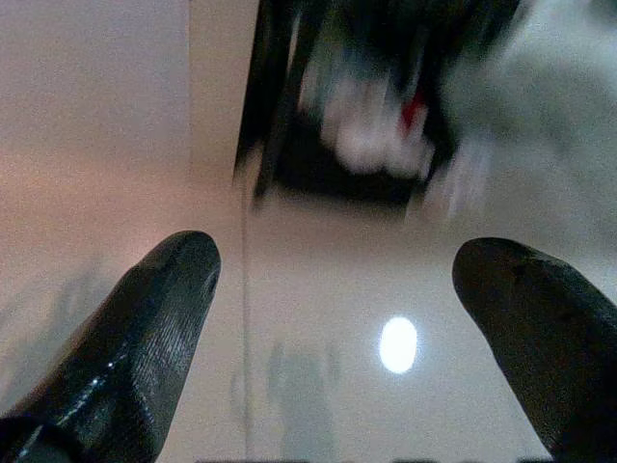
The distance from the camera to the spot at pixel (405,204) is 89.5 centimeters.
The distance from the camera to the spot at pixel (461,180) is 97.3 centimeters.
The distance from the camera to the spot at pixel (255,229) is 78.8 centimeters.
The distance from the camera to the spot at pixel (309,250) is 79.4 centimeters.
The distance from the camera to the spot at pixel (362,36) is 76.7 centimeters.
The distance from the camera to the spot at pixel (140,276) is 7.2 centimeters.
